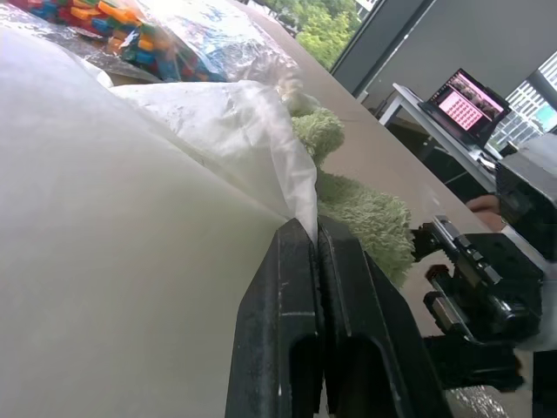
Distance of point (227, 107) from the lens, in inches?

approximately 4.6 inches

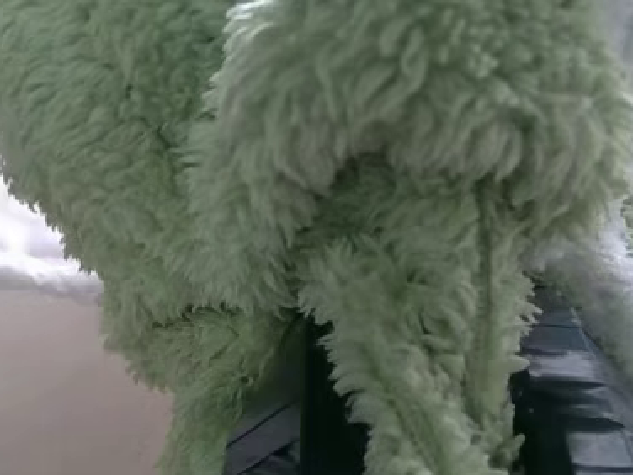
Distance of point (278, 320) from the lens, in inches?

approximately 3.0 inches

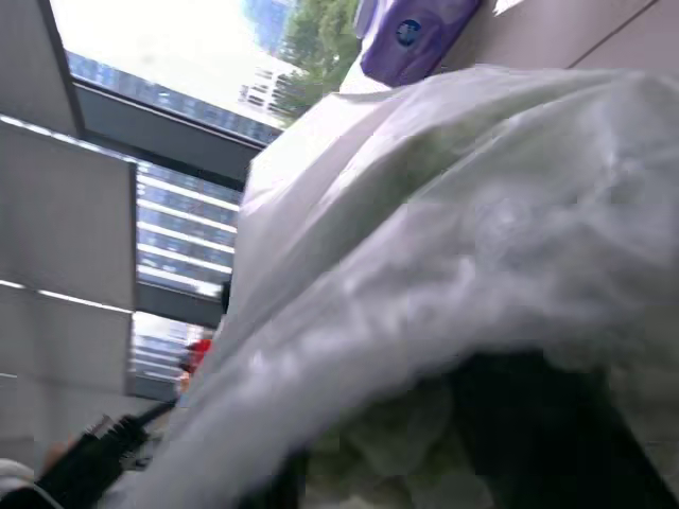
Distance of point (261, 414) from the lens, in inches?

approximately 2.6 inches

